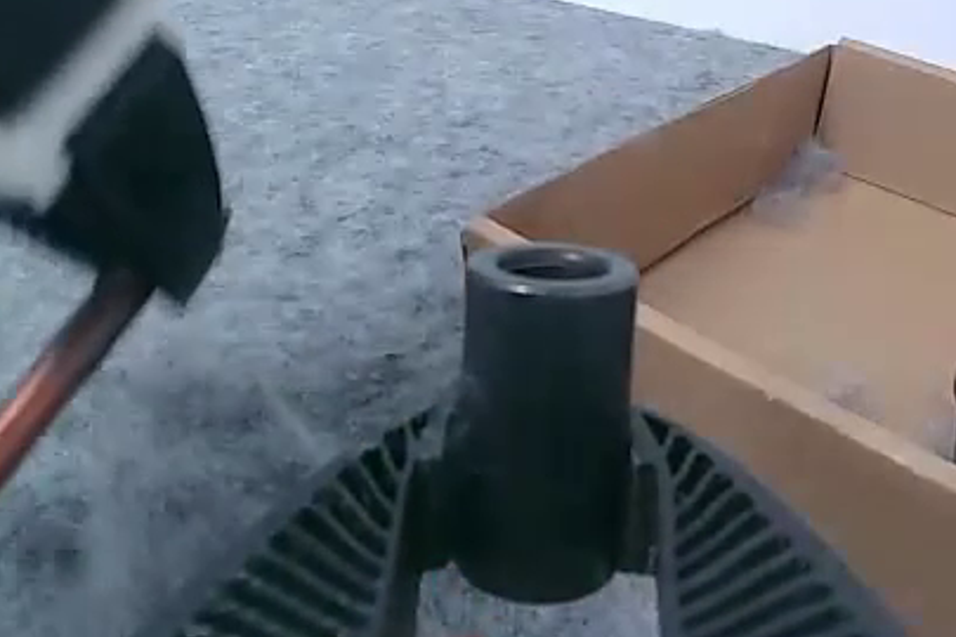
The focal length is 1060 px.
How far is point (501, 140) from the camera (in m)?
0.356
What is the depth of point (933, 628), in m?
0.180
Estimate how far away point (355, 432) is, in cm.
21.9
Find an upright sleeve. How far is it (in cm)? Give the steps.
Position in the image: (544, 388)
Edges: (448, 420), (627, 424)
Span in the image = sqrt((627 - 448)^2 + (424 - 420)^2) = 179 px
Real span ≈ 1.9 cm
Distance = focal length * real span / span in the image = 1060 * 1.9 / 179 = 11.3 cm
